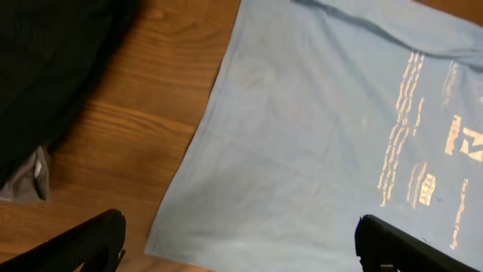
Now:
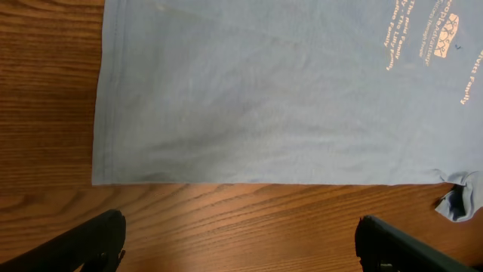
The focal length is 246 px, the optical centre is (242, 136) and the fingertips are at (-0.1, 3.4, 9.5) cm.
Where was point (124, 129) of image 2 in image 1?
[179, 214]
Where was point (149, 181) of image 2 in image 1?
[183, 261]
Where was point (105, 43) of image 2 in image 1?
[187, 154]
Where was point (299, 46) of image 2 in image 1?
[313, 178]
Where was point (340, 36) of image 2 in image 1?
[344, 176]
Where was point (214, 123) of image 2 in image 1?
[243, 224]
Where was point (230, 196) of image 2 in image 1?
out of view
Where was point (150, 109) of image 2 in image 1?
[200, 203]
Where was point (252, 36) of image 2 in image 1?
[281, 166]
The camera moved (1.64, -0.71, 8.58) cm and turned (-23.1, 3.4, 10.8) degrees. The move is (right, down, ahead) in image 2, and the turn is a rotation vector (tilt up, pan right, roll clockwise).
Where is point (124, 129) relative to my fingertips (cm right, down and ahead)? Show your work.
In image 1: (179, 214)
Lens distortion: small
Corrected for the turn = (179, 214) rotated by (23.1, -3.4, -10.8) degrees = (173, 125)
Disparity in x = 173 - 124 = 49 px
Pixels from centre = 173 - 242 = -69 px
Depth = (focal length * move right - pixels from centre * move ahead) / disparity = (246 * 1.64 - (-69) * 8.58) / 49 = (403.44 - (-592.02)) / 49 = 995.46 / 49 = 20.3 cm
Right of the camera = (x - centre x) * depth / focal length = (124 - 242) * 20.3 / 246 = -9.7 cm
Down from the camera = (y - centre y) * depth / focal length = (129 - 136) * 20.3 / 246 = -0.6 cm
From the fingertips = (right, down, depth) - fingertips = (-9.7, -0.6, 20.3) - (-0.1, 3.4, 9.5) = (-9.6, -4.0, 10.8) cm
Would closing now pinch that exact spot? no
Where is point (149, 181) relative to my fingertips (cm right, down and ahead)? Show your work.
In image 1: (183, 261)
Lens distortion: small
Corrected for the turn = (183, 261) rotated by (23.1, -3.4, -10.8) degrees = (188, 163)
Disparity in x = 188 - 149 = 39 px
Pixels from centre = 188 - 242 = -54 px
Depth = (focal length * move right - pixels from centre * move ahead) / disparity = (246 * 1.64 - (-54) * 8.58) / 39 = (403.44 - (-463.32)) / 39 = 866.76 / 39 = 22.2 cm
Right of the camera = (x - centre x) * depth / focal length = (149 - 242) * 22.2 / 246 = -8.4 cm
Down from the camera = (y - centre y) * depth / focal length = (181 - 136) * 22.2 / 246 = 4.1 cm
From the fingertips = (right, down, depth) - fingertips = (-8.4, 4.1, 22.2) - (-0.1, 3.4, 9.5) = (-8.3, 0.7, 12.7) cm
Would closing now pinch that exact spot? no
